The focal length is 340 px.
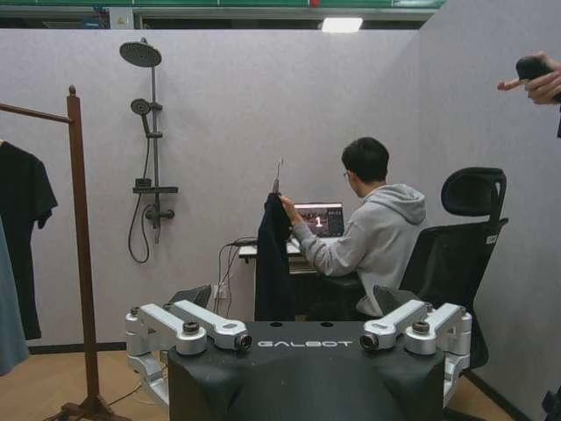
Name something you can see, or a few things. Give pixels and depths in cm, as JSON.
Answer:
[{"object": "clothes rack", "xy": [81, 246], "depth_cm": 151.6}, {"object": "garment", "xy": [273, 264], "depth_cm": 122.6}]

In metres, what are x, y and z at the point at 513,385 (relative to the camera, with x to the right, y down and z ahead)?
(1.096, 0.803, 1.577)

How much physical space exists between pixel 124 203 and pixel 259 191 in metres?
0.940

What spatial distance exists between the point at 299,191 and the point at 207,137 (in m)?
0.741

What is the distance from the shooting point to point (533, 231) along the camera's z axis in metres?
1.433

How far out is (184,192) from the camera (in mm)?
2378

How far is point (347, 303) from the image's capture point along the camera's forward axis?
1391 mm

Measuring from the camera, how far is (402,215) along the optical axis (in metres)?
1.344

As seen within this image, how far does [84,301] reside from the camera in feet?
5.022

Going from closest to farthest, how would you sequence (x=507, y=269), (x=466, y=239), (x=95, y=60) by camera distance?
(x=466, y=239) < (x=507, y=269) < (x=95, y=60)

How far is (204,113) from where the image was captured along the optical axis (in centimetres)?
235.8

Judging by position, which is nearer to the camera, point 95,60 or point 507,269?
point 507,269

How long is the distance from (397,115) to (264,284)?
1.777 m

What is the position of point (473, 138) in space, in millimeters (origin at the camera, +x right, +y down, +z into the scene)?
(1052, -398, 1820)

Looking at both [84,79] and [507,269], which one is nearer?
[507,269]

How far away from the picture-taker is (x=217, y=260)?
7.924ft

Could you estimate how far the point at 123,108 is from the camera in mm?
2325

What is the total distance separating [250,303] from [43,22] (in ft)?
9.148
